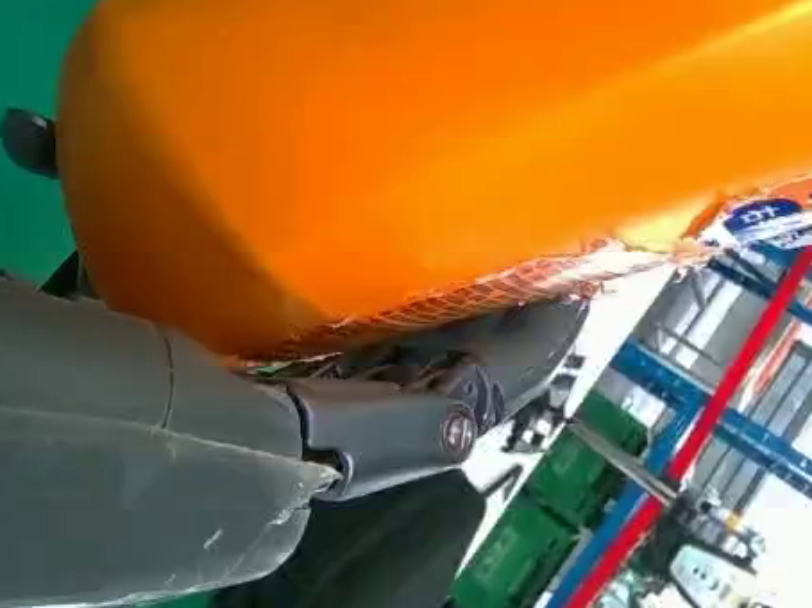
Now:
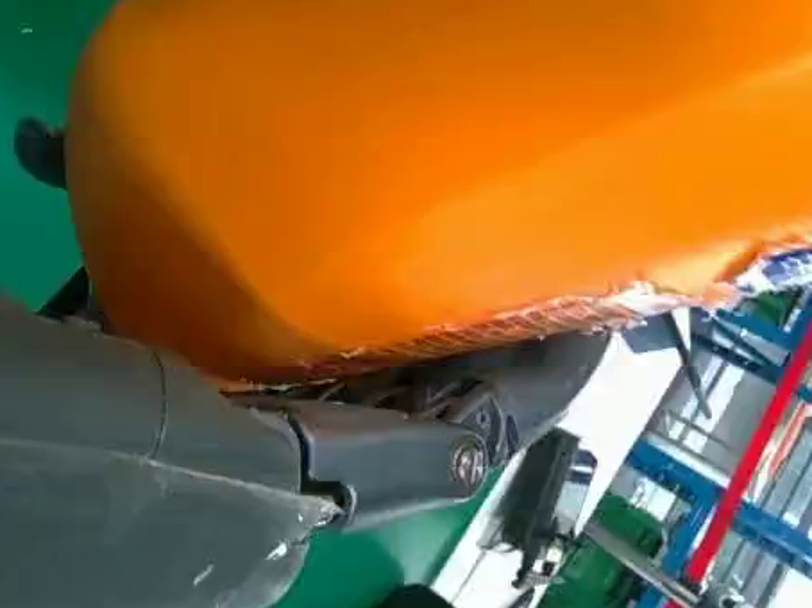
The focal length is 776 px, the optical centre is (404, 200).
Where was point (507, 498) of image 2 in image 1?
hidden
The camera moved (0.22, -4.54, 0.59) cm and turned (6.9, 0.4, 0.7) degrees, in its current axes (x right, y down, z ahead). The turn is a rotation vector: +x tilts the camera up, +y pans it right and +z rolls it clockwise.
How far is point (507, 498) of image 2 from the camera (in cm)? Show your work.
In image 1: hidden, so can't triangulate
Estimated depth ≈ 81.2 cm
